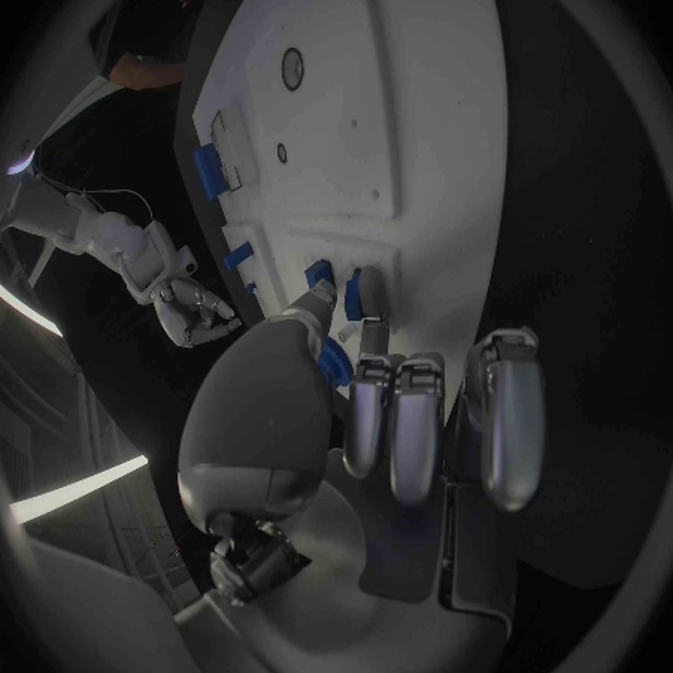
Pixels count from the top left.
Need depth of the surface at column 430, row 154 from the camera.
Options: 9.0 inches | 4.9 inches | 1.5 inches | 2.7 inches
2.7 inches
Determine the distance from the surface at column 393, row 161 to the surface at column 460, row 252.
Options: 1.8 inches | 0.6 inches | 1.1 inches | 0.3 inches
1.8 inches
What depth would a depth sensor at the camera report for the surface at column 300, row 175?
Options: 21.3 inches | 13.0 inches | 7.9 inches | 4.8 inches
4.8 inches
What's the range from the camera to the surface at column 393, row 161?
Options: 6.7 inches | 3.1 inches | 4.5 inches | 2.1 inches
3.1 inches
